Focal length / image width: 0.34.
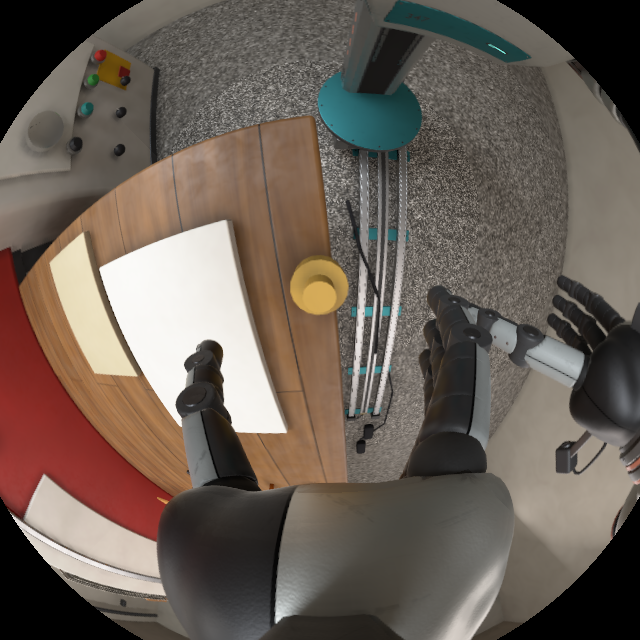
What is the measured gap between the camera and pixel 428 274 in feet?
3.747

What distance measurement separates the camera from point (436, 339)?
0.108m

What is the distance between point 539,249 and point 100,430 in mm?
2937

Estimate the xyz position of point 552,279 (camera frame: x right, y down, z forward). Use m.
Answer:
(2.013, -0.351, 1.114)

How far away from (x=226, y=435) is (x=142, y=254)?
314 mm

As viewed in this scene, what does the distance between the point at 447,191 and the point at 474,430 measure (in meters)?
1.320

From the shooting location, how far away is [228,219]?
0.778 ft

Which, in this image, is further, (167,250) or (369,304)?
(369,304)

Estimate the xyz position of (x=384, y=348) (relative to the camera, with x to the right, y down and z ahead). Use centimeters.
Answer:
(41.1, 18.1, 135.4)

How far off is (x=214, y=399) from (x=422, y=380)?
1.707 meters

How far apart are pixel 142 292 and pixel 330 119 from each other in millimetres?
857

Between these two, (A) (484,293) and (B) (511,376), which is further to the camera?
(B) (511,376)

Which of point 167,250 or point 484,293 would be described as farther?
point 484,293

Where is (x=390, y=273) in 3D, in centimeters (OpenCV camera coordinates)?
(38.5, -25.4, 114.3)

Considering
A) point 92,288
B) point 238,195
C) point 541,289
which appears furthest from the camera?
point 541,289

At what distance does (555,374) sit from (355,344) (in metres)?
1.234

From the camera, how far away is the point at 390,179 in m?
0.911

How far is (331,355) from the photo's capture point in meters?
0.342

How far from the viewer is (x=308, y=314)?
0.309 metres

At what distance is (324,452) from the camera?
0.482 meters

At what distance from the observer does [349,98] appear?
1.786 ft

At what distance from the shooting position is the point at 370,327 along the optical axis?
4.247 feet

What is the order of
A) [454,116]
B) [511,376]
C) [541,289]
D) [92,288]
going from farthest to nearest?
[511,376], [541,289], [454,116], [92,288]
